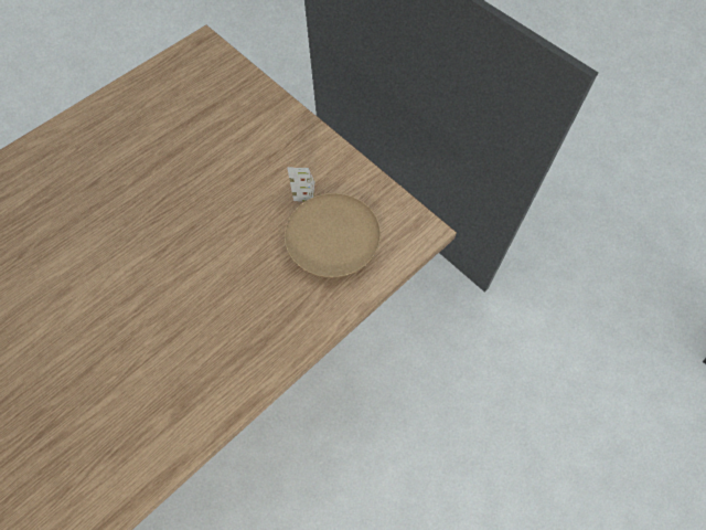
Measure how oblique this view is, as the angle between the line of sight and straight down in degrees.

27

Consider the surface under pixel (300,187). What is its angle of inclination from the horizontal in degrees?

90

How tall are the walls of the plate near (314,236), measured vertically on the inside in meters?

0.022

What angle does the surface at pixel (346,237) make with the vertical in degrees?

90

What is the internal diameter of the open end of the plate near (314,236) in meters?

0.198

